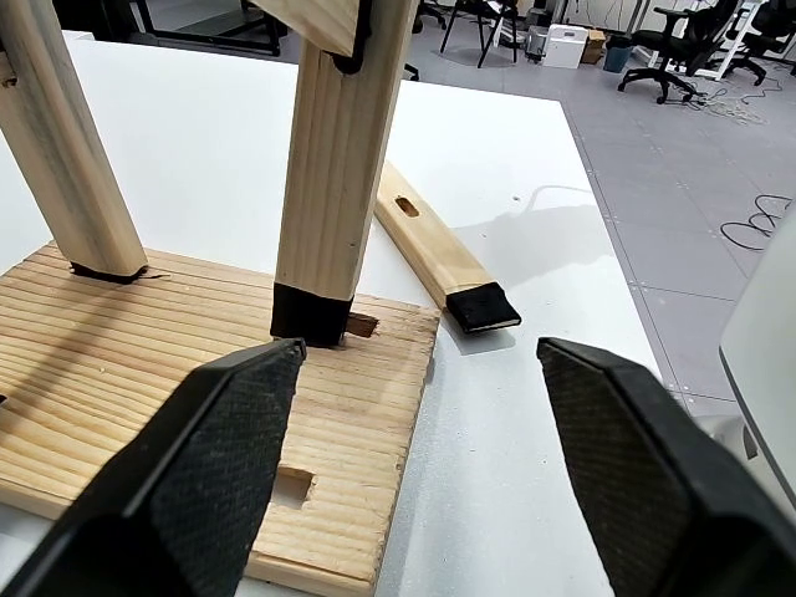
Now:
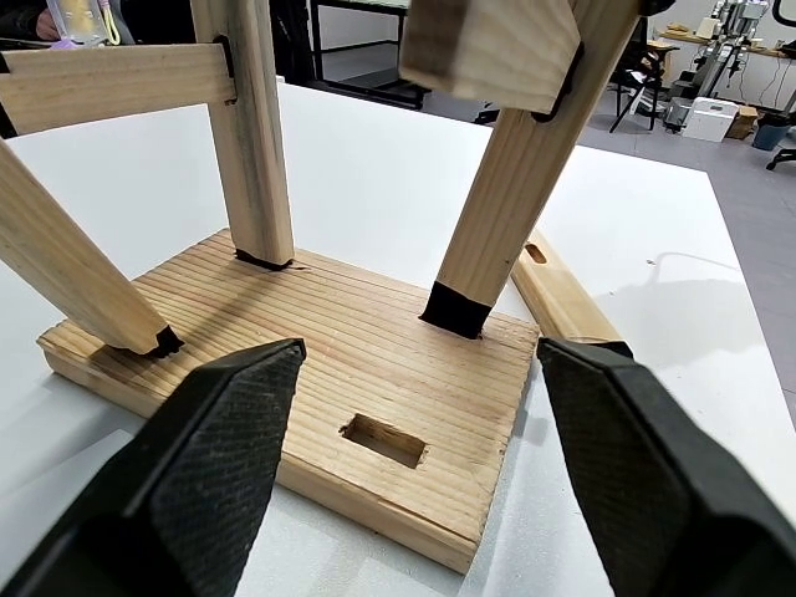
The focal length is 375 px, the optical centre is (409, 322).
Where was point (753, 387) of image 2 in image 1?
[608, 299]
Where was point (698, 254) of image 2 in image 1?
[555, 184]
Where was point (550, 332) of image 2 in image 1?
[430, 285]
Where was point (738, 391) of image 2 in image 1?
[596, 305]
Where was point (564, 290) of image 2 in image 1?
[437, 240]
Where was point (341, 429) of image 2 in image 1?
hidden
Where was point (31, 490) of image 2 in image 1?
out of view
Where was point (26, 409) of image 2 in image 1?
out of view
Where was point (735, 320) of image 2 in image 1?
[590, 241]
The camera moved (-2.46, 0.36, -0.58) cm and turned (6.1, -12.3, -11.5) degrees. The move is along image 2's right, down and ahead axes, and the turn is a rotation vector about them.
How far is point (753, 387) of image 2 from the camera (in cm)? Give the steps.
Match in image 1: (608, 299)
Lens distortion: small
Corrected for the turn = (608, 299) rotated by (-6.1, 12.3, 11.5) degrees = (724, 394)
Shift in x = 724 - 753 = -29 px
Pixels from centre = 724 - 409 = 315 px
Depth = (focal length * move right - pixels from centre * move ahead) / shift = (375 * (-2.46) - 315 * (-0.58)) / (-29) = (-922.5 - (-182.7)) / (-29) = -739.8 / (-29) = 25.5 cm
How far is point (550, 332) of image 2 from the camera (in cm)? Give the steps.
Match in image 1: (430, 285)
Lens distortion: small
Corrected for the turn = (430, 285) rotated by (-6.1, 12.3, 11.5) degrees = (516, 338)
Shift in x = 516 - 550 = -34 px
Pixels from centre = 516 - 409 = 107 px
Depth = (focal length * move right - pixels from centre * move ahead) / shift = (375 * (-2.46) - 107 * (-0.58)) / (-34) = (-922.5 - (-62.06)) / (-34) = -860.44 / (-34) = 25.3 cm
